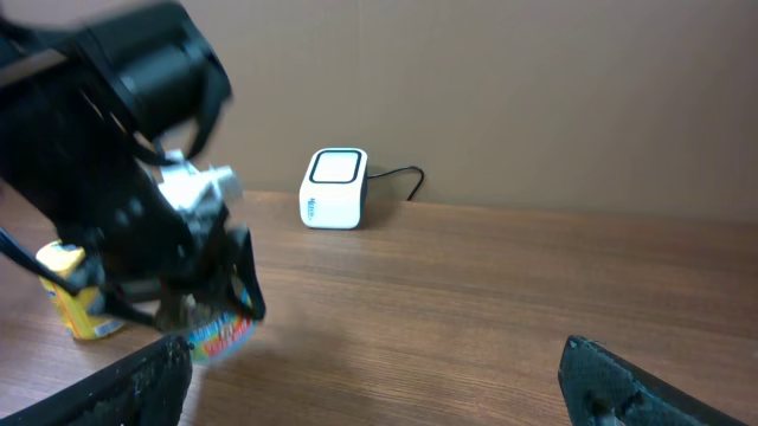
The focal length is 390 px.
Q1. The yellow can @ x=88, y=327 is to the right of the end effector, true? Return a boolean.
A1. False

Q2. What depth does the camera see the yellow can @ x=88, y=327 at?
A2. About 357 mm.

